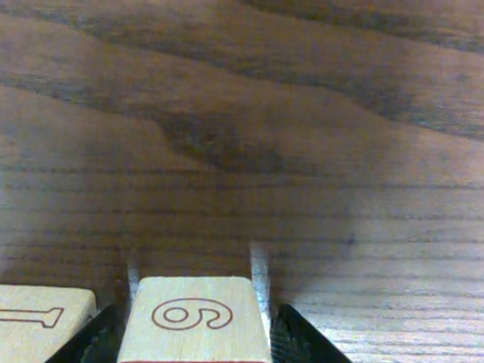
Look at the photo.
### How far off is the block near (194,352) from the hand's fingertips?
Approximately 2.5 cm

